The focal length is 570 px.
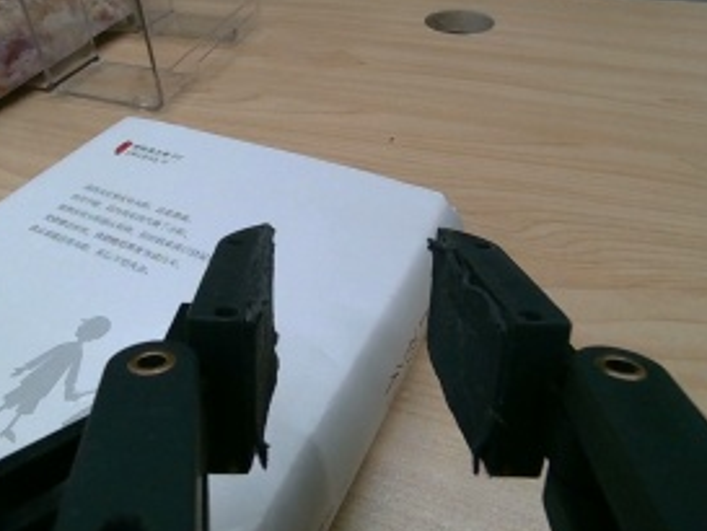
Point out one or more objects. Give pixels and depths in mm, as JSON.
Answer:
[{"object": "cover", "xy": [22, 322], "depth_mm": 150}]

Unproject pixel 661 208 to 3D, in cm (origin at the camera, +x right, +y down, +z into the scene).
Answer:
(13.2, -2.5, 25.3)

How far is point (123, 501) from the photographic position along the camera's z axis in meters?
0.049

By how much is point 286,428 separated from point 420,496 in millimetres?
51

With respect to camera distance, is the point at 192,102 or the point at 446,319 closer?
the point at 446,319

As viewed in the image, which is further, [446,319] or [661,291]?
[661,291]

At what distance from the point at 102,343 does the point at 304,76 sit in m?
0.252

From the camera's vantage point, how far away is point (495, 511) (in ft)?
0.512

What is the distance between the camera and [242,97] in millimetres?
331

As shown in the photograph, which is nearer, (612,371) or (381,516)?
(612,371)

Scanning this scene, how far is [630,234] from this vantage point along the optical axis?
0.787 ft

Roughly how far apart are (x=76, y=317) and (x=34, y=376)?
0.067ft

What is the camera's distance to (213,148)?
8.46 inches

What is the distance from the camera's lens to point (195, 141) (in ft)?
0.720

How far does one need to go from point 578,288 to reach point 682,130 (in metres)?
0.141

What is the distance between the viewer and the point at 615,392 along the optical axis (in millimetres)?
67

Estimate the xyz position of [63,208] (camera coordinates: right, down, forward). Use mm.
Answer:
(-102, -20, 189)

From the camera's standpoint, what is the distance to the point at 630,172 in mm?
273
